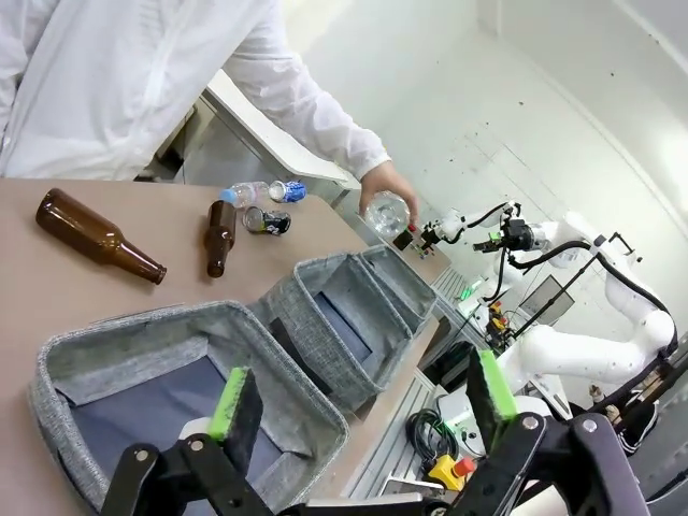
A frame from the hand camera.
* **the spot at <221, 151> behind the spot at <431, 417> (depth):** 1.12 meters.
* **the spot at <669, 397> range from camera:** 2.23 meters.
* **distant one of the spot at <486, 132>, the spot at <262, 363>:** The spot at <486, 132>.
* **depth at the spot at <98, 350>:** 0.31 meters.
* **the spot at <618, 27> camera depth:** 1.85 meters.
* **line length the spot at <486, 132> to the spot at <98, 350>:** 3.28 meters.
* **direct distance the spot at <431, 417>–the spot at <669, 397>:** 2.84 meters.
